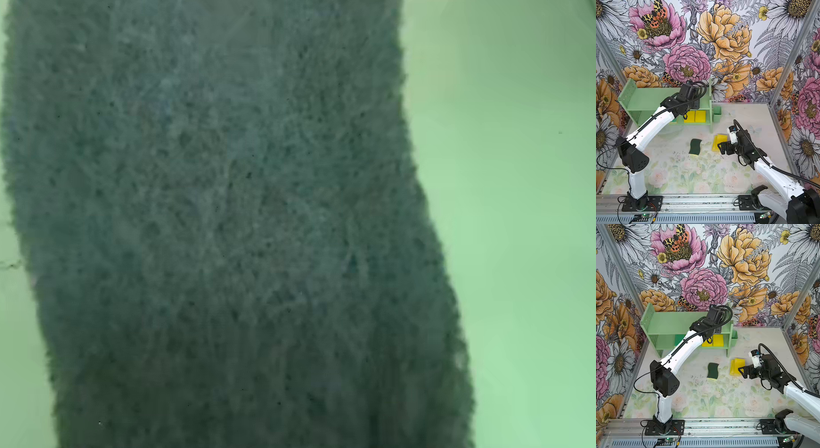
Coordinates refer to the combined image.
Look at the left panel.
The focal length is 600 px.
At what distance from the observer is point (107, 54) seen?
0.295ft

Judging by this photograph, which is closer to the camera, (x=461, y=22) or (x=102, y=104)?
(x=102, y=104)

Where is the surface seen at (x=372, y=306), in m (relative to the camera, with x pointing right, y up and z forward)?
(0.010, -0.011, 0.090)

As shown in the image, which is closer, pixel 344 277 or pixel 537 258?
pixel 344 277

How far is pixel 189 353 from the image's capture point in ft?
0.28

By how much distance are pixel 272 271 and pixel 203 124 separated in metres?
0.02

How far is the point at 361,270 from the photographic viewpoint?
3.57 inches

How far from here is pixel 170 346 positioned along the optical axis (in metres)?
0.09

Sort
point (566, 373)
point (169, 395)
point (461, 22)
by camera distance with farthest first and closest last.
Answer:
point (461, 22), point (566, 373), point (169, 395)

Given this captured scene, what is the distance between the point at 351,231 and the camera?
92 millimetres

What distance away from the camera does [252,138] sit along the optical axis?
0.09m

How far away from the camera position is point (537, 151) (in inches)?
5.84

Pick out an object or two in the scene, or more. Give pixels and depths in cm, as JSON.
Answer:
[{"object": "wavy dark-green scouring sponge", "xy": [223, 249], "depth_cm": 8.8}]

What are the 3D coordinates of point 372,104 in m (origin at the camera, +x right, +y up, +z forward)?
(0.011, 0.018, 0.095)

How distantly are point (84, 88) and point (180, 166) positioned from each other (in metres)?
0.02

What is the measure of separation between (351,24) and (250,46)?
1.7 cm

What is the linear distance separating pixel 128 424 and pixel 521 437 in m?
0.08

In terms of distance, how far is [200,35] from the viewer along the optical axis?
0.09 meters
